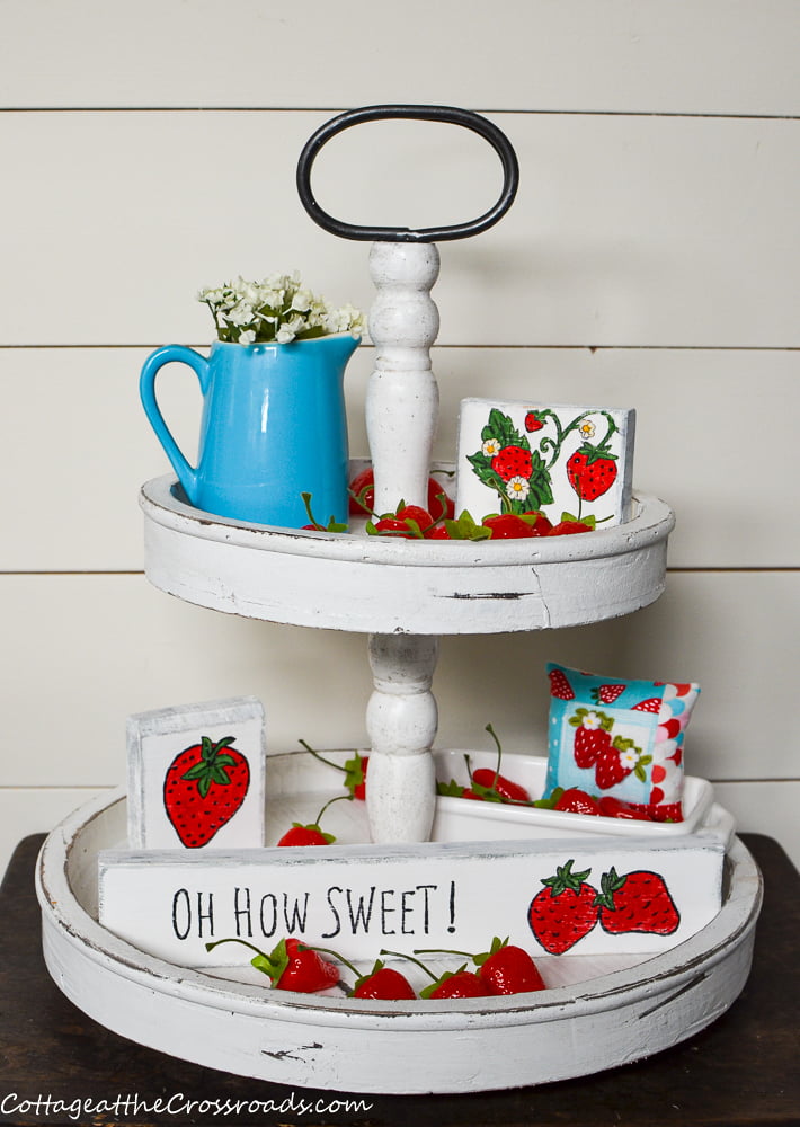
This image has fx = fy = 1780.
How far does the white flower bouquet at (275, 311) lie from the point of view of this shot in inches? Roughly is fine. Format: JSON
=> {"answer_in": 38}
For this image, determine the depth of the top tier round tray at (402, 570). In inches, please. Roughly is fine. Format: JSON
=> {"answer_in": 35}
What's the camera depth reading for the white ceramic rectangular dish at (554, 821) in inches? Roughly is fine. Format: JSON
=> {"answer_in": 41}
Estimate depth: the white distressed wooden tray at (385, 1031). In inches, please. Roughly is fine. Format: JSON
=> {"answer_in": 34}
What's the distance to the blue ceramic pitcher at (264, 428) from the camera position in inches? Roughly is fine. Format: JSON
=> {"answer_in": 38}
